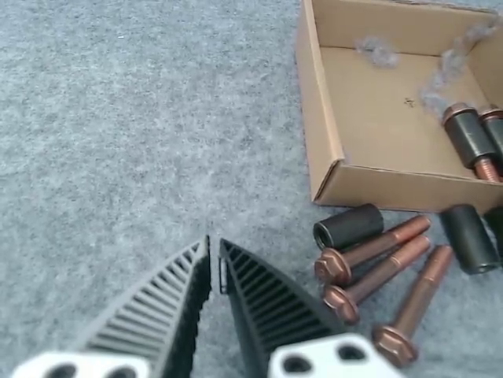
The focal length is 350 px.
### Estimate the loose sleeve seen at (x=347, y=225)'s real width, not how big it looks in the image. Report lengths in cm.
1.6 cm

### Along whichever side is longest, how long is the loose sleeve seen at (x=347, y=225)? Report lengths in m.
0.033 m

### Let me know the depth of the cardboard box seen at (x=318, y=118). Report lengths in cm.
18.3 cm

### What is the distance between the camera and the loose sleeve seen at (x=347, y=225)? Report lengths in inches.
6.5 in

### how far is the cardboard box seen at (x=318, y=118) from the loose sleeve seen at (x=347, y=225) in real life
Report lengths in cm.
5.7 cm

